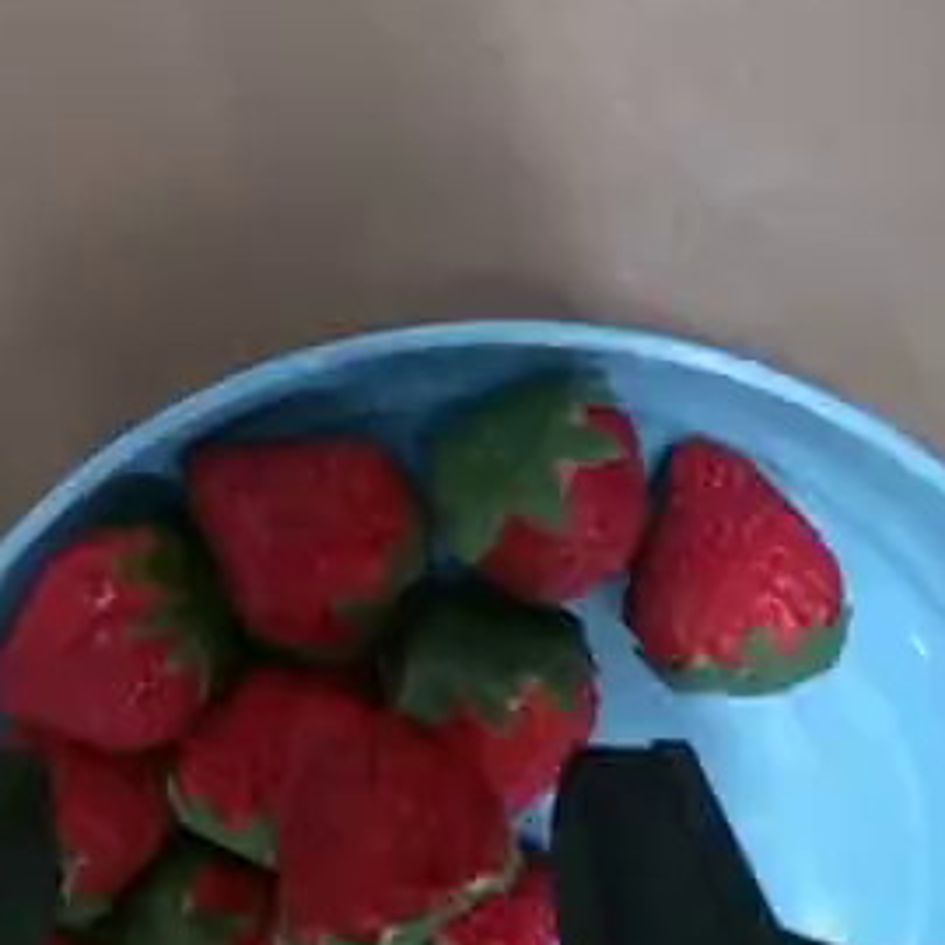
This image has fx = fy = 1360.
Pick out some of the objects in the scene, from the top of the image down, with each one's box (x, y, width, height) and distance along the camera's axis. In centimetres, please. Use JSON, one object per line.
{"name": "red strawberry", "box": [430, 374, 218, 228], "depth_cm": 18.1}
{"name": "red strawberry", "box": [186, 438, 238, 224], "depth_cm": 18.8}
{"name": "red strawberry", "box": [626, 441, 224, 252], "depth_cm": 18.5}
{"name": "red strawberry", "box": [392, 588, 206, 228], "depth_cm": 18.7}
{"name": "red strawberry", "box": [168, 665, 203, 199], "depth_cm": 19.3}
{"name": "red strawberry", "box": [28, 735, 144, 189], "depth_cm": 19.7}

